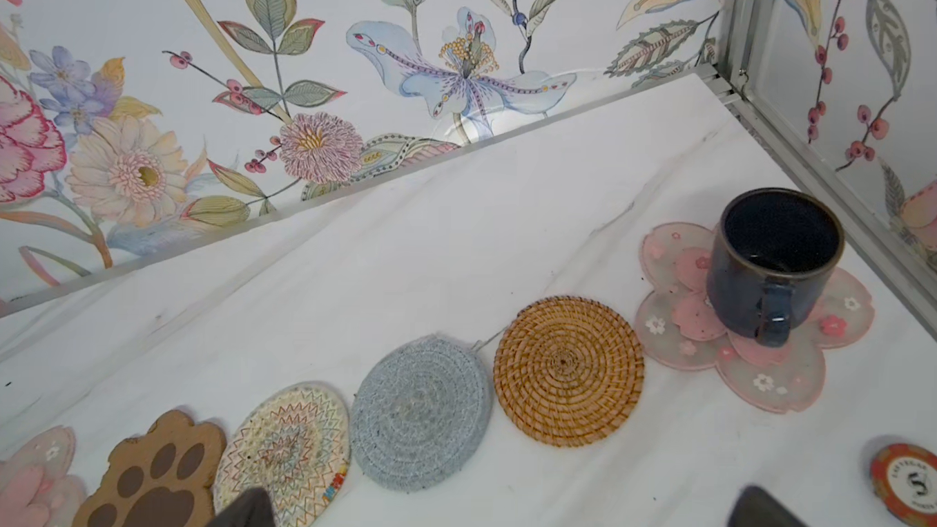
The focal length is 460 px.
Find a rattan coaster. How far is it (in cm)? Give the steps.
Position in the image: (567, 371)
Opposite edges: (549, 443), (588, 299)
Span in pixels = √((588 - 549)² + (443 - 299)²) = 149 px
Actual span ≈ 10.4 cm
Depth = focal length × actual span / span in pixels = 460 × 10.4 / 149 = 32.1 cm
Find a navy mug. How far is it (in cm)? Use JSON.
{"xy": [779, 244], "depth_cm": 30.5}
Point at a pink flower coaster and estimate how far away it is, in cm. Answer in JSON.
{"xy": [779, 377], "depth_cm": 30.0}
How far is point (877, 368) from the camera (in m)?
0.291
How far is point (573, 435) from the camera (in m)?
0.306
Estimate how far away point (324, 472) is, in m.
0.328
